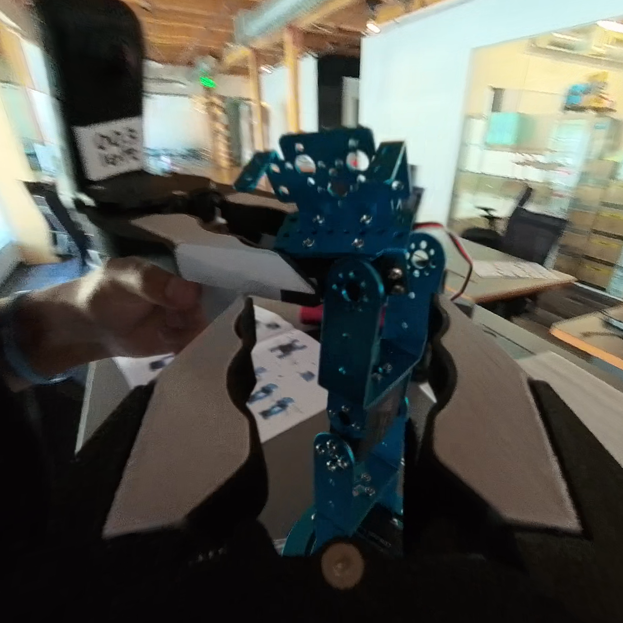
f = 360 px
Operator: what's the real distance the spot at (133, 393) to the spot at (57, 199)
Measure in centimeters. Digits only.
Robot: 321.4
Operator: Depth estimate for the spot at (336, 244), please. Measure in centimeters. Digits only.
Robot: 14.3
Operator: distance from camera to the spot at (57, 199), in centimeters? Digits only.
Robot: 272.5
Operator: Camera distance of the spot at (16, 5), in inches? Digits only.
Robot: 215.4
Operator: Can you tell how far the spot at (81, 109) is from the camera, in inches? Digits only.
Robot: 7.8
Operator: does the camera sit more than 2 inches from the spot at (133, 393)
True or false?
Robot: true
